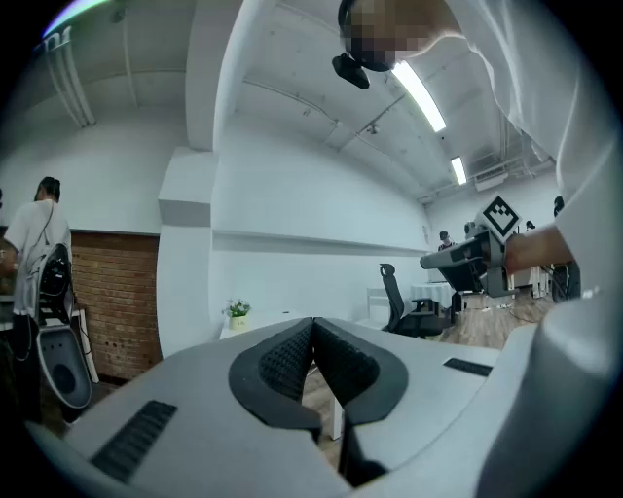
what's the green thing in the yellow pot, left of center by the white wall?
A small potted plant
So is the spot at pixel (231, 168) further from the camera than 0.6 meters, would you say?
yes
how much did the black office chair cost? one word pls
Unknown
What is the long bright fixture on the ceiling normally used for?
It's used to light up the room.
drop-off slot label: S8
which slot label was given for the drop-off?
The drop-off slot label is S8.
